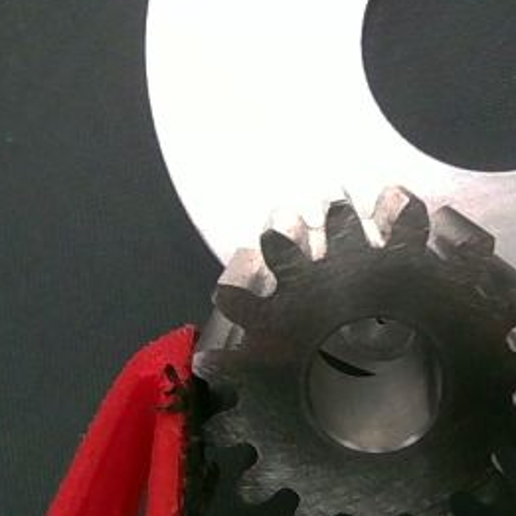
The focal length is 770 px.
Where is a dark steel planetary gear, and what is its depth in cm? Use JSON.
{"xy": [372, 354], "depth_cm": 10.1}
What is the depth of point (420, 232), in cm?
8.5
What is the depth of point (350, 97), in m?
0.145
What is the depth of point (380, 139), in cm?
14.5
